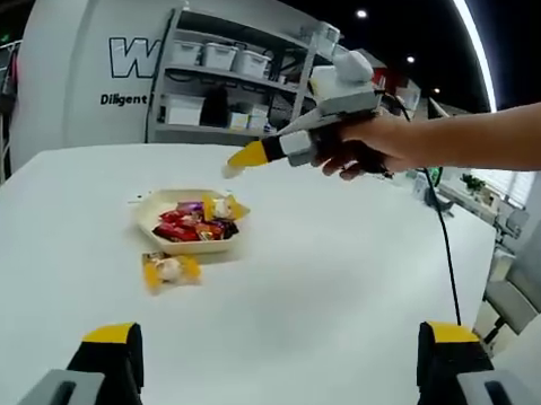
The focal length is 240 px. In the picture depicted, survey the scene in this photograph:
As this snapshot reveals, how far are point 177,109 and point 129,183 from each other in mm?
1748

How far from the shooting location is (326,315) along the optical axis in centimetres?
28.3

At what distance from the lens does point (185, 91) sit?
2377 mm

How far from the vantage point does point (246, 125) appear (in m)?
2.59

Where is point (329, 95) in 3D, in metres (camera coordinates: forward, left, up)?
(0.244, -0.064, 0.121)

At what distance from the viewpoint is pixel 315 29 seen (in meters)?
2.28

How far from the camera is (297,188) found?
75.3cm

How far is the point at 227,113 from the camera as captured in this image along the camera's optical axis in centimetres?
253.1

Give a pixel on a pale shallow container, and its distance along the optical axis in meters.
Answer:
(185, 239), 0.350 meters

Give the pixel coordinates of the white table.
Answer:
[311, 290]

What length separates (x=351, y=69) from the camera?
229mm

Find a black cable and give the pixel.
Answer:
[447,246]

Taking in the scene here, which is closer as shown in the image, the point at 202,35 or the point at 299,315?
the point at 299,315

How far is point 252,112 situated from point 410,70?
3.98 m

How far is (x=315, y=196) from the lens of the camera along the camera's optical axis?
72.7 cm

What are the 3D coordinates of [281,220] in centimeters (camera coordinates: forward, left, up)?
(52.2, -2.5, -3.9)

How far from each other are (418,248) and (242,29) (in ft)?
8.21

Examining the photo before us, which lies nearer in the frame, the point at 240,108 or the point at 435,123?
the point at 435,123

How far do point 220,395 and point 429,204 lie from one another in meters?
1.26

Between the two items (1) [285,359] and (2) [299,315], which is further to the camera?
(2) [299,315]
